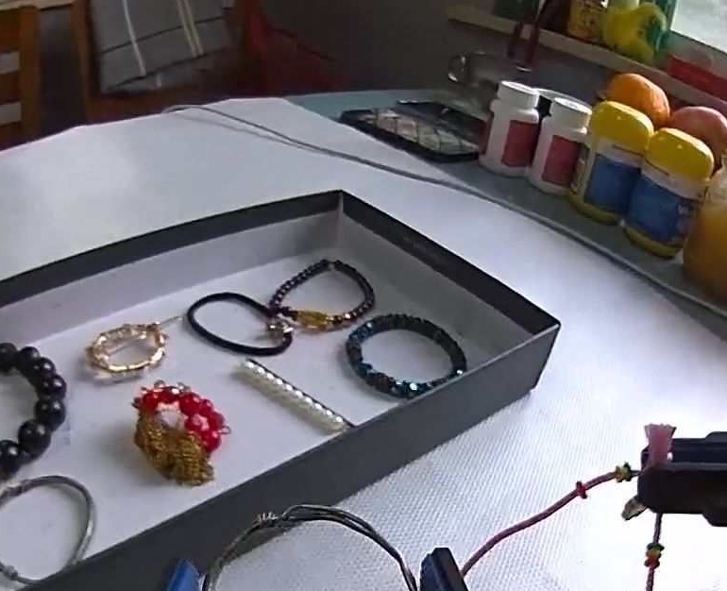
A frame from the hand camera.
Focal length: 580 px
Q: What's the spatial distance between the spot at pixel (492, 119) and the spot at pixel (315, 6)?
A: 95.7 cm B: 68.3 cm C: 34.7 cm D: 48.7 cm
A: A
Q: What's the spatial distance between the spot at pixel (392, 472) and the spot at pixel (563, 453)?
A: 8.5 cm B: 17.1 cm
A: A
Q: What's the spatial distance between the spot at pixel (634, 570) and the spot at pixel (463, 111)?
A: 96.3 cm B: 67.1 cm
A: B
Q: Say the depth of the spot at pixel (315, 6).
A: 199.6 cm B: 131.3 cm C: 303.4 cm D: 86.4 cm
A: B
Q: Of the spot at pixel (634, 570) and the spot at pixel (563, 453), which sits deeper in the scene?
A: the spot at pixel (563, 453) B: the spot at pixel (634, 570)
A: A
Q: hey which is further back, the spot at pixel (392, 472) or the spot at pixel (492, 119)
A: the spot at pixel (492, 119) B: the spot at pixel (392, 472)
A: A
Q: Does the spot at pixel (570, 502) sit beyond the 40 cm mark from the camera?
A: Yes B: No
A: B
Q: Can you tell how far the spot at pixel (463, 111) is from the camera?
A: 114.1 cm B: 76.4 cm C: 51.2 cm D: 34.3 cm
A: B
